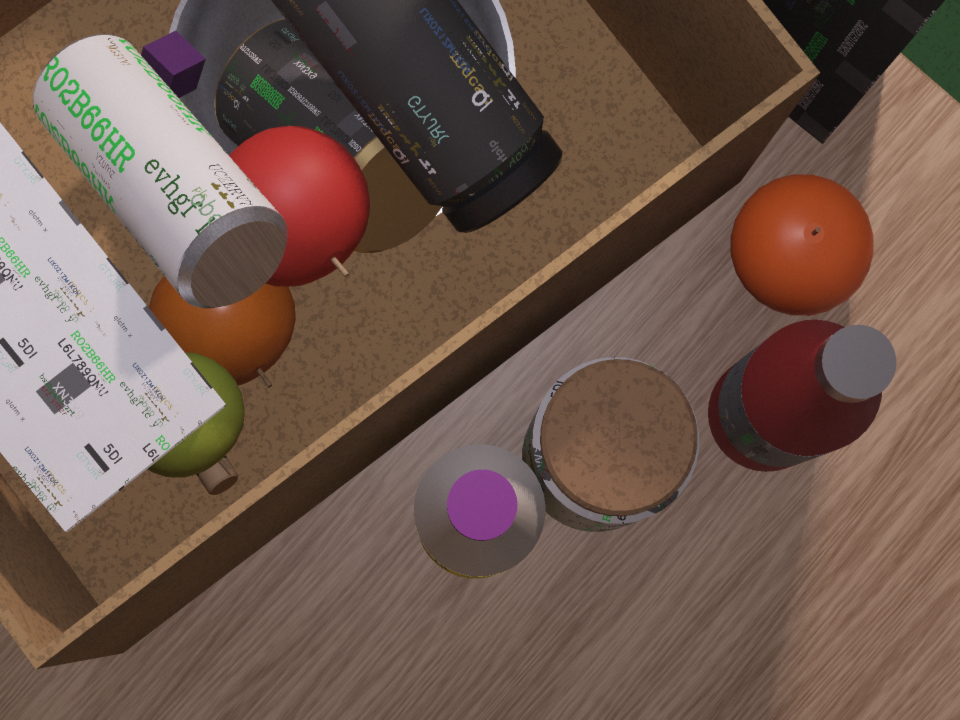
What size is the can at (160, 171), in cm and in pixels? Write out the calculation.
Physical span ≈ 13.8 cm
Endpoints: (60, 51), (258, 288)
Span in the image = √((258 - 60)² + (288 - 51)²) = 309 px
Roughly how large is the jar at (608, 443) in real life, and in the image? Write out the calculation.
Physical span ≈ 7.7 cm
Endpoints: (536, 475), (691, 407)
Span in the image = √((691 - 536)² + (475 - 407)²) = 169 px
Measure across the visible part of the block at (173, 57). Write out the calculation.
Physical span ≈ 2.9 cm
Endpoints: (157, 39), (197, 84)
Span in the image = √((197 - 157)² + (84 - 39)²) = 60 px
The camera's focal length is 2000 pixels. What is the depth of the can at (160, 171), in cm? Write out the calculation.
Depth = focal length × physical span / span in the image = 2000 × 13.8 / 309 = 89.3 cm
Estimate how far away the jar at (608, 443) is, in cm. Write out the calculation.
Depth = focal length × physical span / span in the image = 2000 × 7.7 / 169 = 91.1 cm
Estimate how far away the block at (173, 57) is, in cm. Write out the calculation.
Depth = focal length × physical span / span in the image = 2000 × 2.9 / 60 = 96.7 cm
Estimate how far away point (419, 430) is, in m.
1.026
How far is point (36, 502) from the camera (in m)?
1.015
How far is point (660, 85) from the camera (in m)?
1.035
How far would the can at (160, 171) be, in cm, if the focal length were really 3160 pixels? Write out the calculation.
Depth = focal length × physical span / span in the image = 3160 × 13.8 / 309 = 141.1 cm
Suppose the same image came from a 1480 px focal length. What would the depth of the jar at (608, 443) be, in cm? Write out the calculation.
Depth = focal length × physical span / span in the image = 1480 × 7.7 / 169 = 67.4 cm
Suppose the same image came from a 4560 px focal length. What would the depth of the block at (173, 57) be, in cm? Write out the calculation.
Depth = focal length × physical span / span in the image = 4560 × 2.9 / 60 = 220.4 cm
